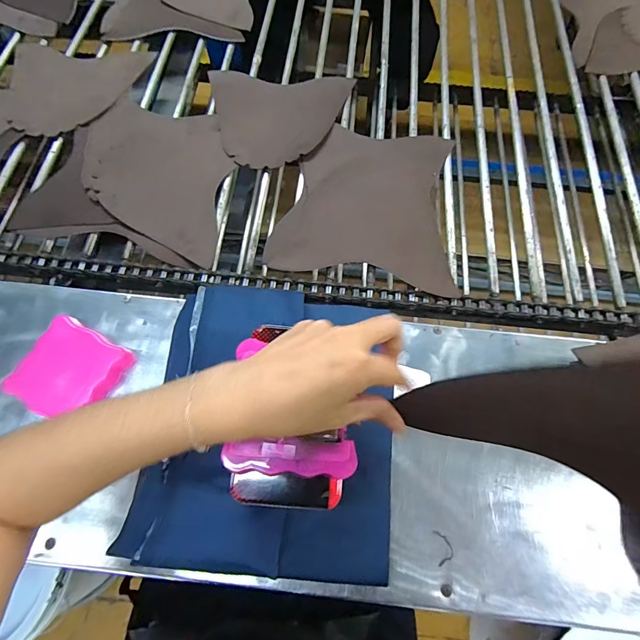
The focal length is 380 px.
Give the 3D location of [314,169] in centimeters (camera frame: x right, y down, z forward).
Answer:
(-0.9, -23.7, 59.4)

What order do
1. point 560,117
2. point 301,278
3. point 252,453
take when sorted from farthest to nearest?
point 560,117
point 301,278
point 252,453

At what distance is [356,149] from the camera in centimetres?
61.1

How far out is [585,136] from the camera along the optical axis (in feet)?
2.049

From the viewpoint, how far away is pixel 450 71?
68.3 cm

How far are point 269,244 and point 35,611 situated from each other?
0.768 meters

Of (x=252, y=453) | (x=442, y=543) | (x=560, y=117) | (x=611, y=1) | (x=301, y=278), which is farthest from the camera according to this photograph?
(x=611, y=1)

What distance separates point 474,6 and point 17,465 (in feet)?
3.329

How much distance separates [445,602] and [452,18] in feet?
3.105

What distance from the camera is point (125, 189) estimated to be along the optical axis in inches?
22.42

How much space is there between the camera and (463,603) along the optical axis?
39.0cm

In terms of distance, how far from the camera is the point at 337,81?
670 mm

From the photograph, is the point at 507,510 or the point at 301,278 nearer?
the point at 507,510

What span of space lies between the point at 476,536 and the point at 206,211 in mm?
531

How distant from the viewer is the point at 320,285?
53.1cm

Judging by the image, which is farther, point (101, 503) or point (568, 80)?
point (568, 80)

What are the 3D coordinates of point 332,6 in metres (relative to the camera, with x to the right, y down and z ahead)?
(0.025, -0.631, 0.748)

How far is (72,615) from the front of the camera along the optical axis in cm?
94.4

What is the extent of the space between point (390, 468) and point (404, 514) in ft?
0.154

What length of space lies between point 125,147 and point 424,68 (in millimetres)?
536

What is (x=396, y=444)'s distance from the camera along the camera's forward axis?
1.445ft

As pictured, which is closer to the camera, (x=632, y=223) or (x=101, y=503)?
(x=101, y=503)

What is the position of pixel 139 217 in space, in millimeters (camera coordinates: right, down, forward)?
(-264, -151, 555)
